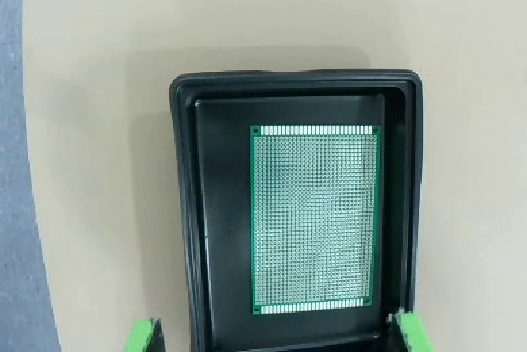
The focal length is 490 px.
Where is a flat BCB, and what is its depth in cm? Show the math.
Position in the image: (316, 218)
Endpoints: (315, 126), (317, 310)
Size in the image = sqrt((317 - 315)^2 + (310 - 126)^2) = 184 px
True size: about 11.9 cm
Distance = focal length * true size / size in the image = 490 * 11.9 / 184 = 31.7 cm
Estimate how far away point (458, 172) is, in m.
0.312
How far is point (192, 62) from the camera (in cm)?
27.0
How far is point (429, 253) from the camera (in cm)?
32.0
